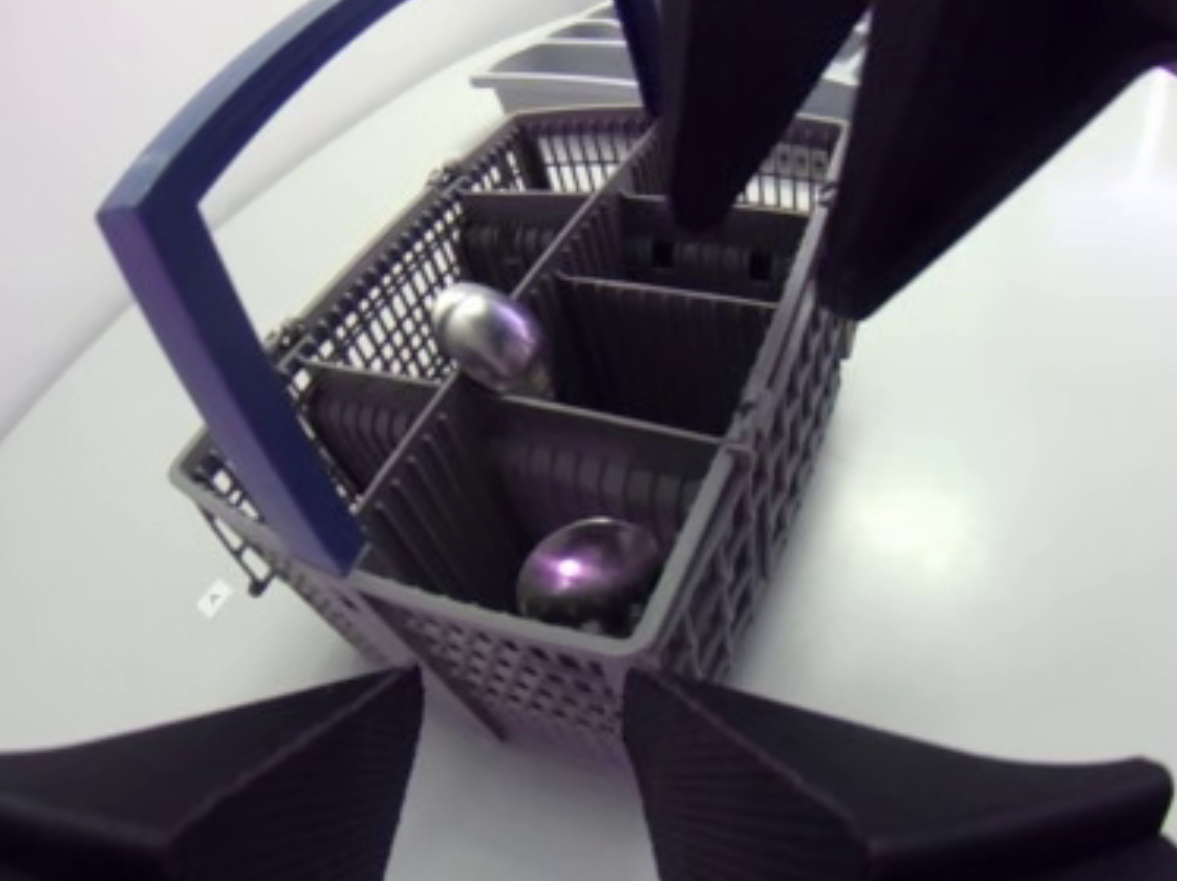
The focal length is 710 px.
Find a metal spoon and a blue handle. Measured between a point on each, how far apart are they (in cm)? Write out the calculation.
Metal spoon: at (486, 325), depth: about 17.8 cm
Blue handle: at (158, 240), depth: about 9.3 cm
Gap in the image plane: about 4.6 cm
Depth gap = 17.8 - 9.3 = 8.5 cm
Straight-line distance = sqrt(gap in the image plane^2 + depth gap^2) = sqrt(4.6^2 + 8.5^2) = 9.7 cm
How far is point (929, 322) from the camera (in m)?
0.304
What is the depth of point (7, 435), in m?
0.505
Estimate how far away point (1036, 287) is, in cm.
29.8
